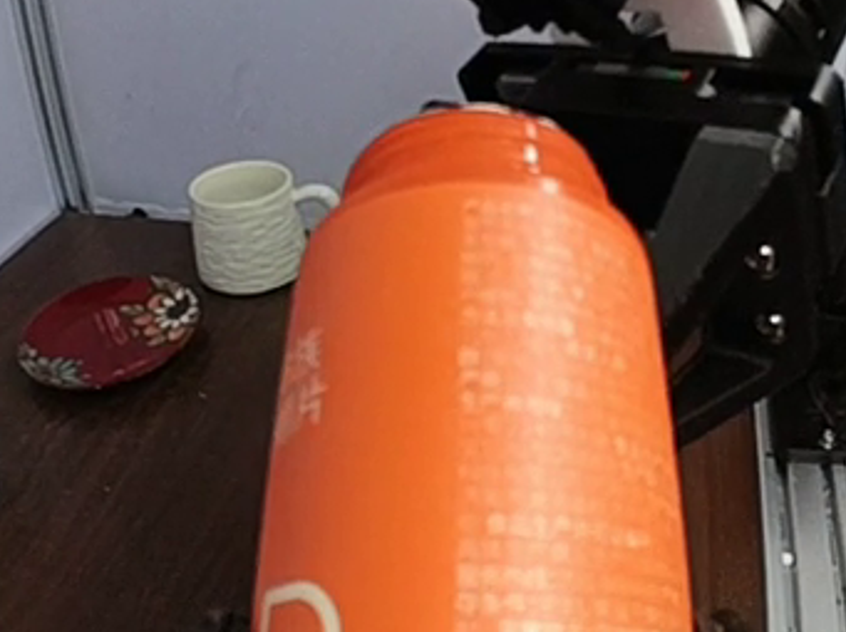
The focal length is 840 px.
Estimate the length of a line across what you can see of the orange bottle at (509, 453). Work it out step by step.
Real size ≈ 4.6 cm
Opposite edges: (274, 453), (673, 453)
Size in the image = 673 - 274 = 399 px
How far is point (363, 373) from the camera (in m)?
0.091
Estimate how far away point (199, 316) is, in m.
0.644
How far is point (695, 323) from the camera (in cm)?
15.1
